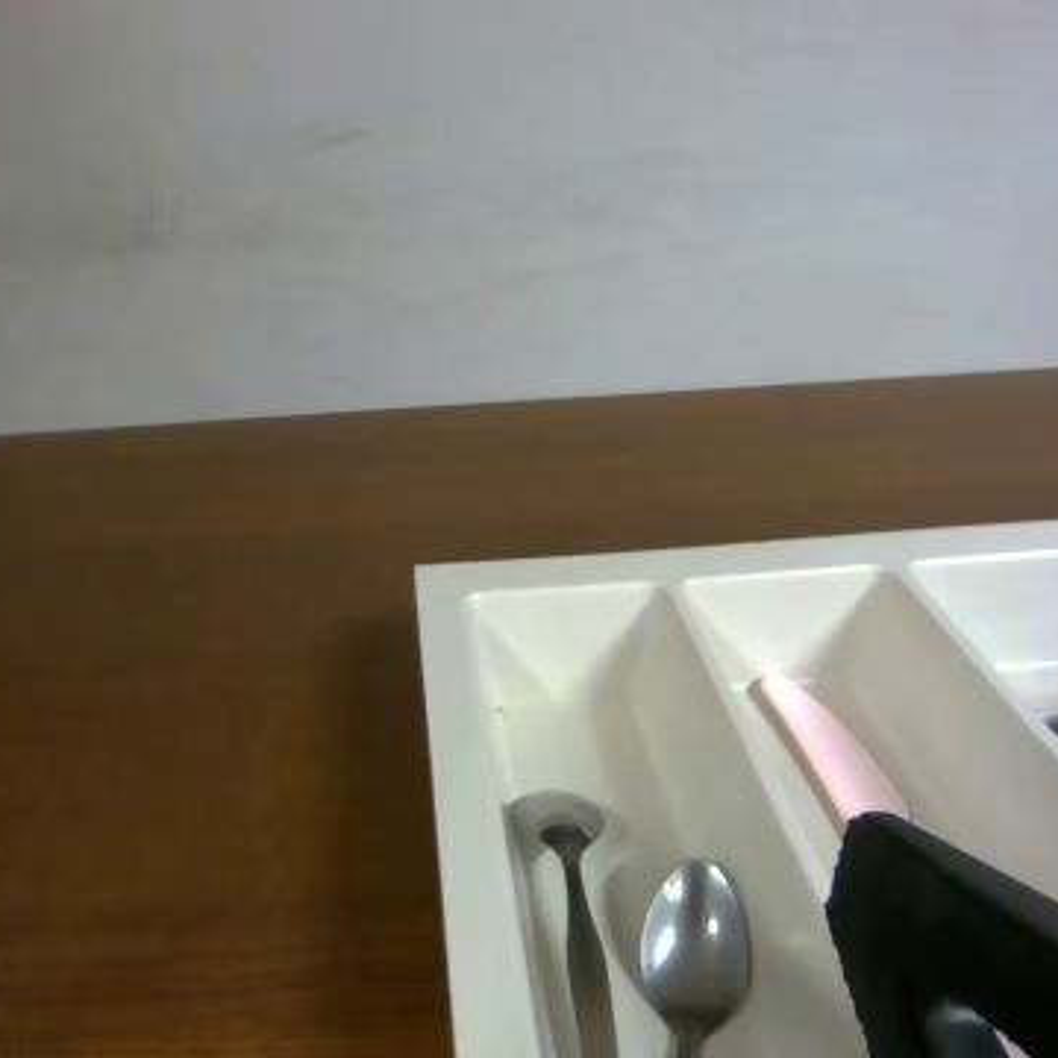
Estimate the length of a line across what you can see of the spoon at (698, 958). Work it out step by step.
Physical size ~ 2.8 cm
Opposite edges: (642, 958), (747, 958)
Size in pixels = 747 - 642 = 105 px
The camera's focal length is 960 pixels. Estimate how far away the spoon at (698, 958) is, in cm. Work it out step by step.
Distance = focal length * physical size / size in pixels = 960 * 2.8 / 105 = 25.6 cm
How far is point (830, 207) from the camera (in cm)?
55.8
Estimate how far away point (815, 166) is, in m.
0.547
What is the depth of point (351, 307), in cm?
58.6
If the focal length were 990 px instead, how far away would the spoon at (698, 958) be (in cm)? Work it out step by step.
Distance = focal length * physical size / size in pixels = 990 * 2.8 / 105 = 26.4 cm
